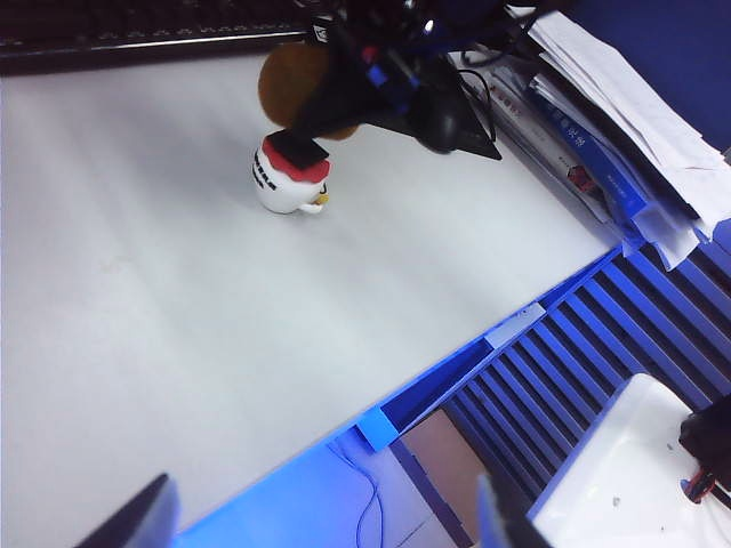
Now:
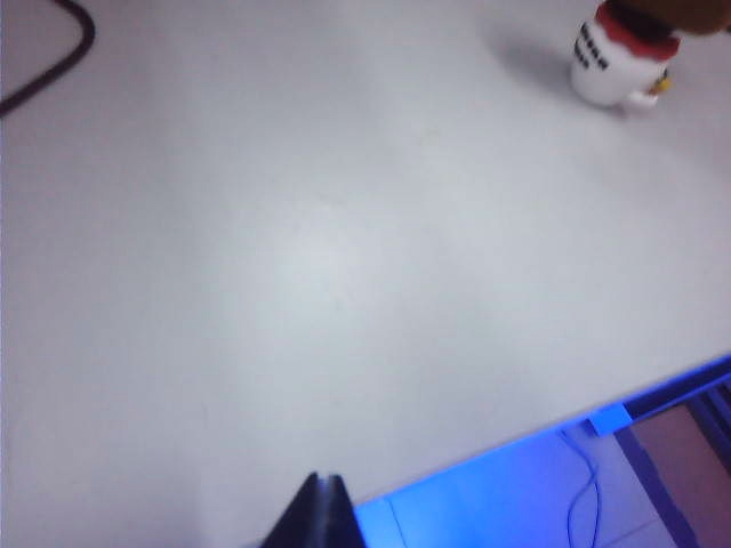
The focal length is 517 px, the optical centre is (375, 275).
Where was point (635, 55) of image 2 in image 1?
[295, 180]
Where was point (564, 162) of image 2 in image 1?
[248, 267]
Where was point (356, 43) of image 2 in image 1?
[45, 175]
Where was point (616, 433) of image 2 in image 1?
[390, 445]
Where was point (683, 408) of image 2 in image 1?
[441, 411]
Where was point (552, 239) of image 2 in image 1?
[233, 338]
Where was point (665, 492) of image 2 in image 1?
[433, 488]
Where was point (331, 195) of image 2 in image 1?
[14, 335]
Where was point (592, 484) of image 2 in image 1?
[375, 497]
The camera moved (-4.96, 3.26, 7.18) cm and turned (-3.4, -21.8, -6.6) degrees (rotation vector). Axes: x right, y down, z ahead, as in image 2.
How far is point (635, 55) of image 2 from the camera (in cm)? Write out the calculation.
Match in image 1: (295, 180)
Lens distortion: small
Corrected for the turn = (295, 180) rotated by (3.4, 21.8, 6.6) degrees = (508, 148)
Shift in x = 508 − 635 = -127 px
Pixels from centre = 508 − 375 = 133 px
Depth = (focal length × move right − pixels from centre × move ahead) ÷ shift = (517 × (-4.96) − 133 × 7.18) ÷ (-127) = (-2564.32 − 954.94) ÷ (-127) = -3519.26 ÷ (-127) = 27.7 cm
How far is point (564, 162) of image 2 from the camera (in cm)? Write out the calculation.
Match in image 1: (248, 267)
Lens distortion: small
Corrected for the turn = (248, 267) rotated by (3.4, 21.8, 6.6) degrees = (451, 233)
Shift in x = 451 − 564 = -113 px
Pixels from centre = 451 − 375 = 76 px
Depth = (focal length × move right − pixels from centre × move ahead) ÷ shift = (517 × (-4.96) − 76 × 7.18) ÷ (-113) = (-2564.32 − 545.68) ÷ (-113) = -3110 ÷ (-113) = 27.5 cm
